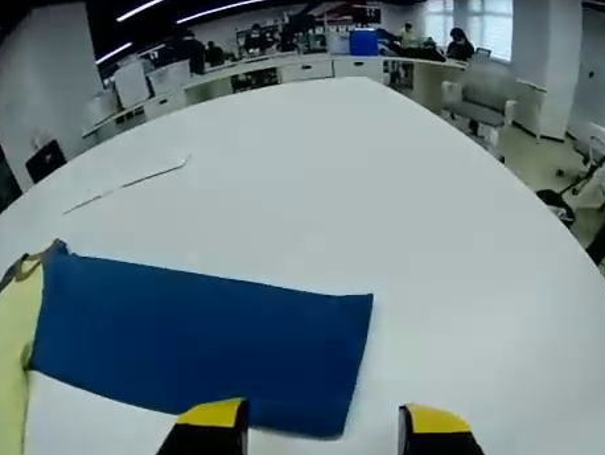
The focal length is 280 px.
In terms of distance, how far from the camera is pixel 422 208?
210 mm

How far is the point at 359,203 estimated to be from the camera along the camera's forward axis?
228mm

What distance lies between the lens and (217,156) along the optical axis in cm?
39.7

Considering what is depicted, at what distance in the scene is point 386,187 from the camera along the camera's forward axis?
24.1cm

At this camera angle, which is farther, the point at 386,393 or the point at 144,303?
the point at 144,303

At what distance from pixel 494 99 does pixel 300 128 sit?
226.8cm

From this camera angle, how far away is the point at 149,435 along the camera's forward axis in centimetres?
10.6

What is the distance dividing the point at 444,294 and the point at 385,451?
98 mm

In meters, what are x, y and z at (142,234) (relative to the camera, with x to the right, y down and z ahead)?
(-0.175, 0.002, 0.270)

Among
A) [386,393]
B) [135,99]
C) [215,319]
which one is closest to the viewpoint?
[386,393]

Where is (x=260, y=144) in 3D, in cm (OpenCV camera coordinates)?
(-6.2, -12.5, 40.3)

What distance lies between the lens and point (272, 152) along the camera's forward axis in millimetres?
368

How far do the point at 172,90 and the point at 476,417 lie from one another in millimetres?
2459

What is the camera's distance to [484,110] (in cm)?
182.8

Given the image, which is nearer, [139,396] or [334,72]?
[139,396]

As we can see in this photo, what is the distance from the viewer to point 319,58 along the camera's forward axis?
187.8 cm

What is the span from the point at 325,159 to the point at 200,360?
26.6 cm

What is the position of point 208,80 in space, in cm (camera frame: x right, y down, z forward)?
(-77.4, -123.9, 198.2)

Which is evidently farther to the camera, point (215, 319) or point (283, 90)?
point (283, 90)

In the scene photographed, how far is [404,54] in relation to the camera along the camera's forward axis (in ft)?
6.50

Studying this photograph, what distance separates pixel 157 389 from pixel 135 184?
36.5 centimetres

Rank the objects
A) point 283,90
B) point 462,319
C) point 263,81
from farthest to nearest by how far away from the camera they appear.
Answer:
point 263,81 → point 283,90 → point 462,319
